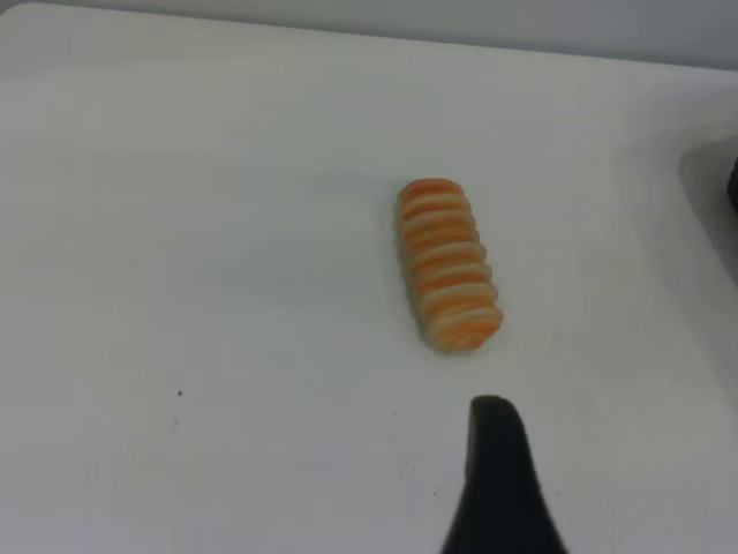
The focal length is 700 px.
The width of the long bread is 66 millimeters.
